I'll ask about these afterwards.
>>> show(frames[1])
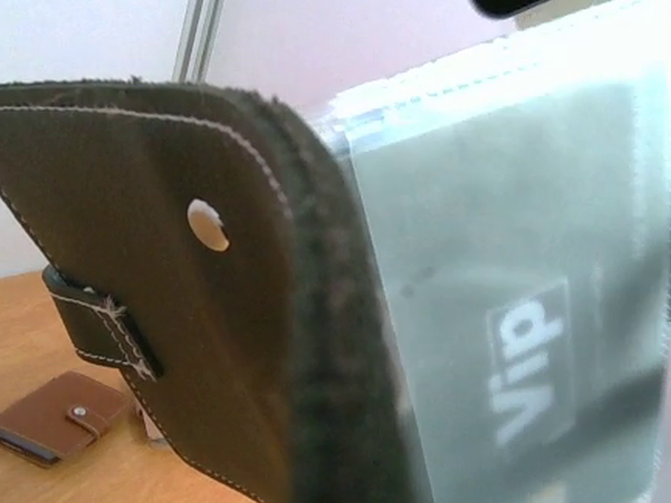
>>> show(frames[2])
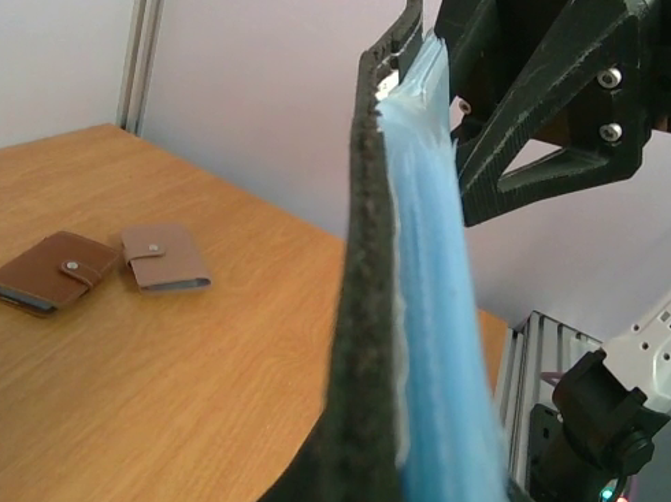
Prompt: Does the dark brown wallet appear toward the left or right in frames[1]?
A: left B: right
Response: A

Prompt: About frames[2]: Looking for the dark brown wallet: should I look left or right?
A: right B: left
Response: B

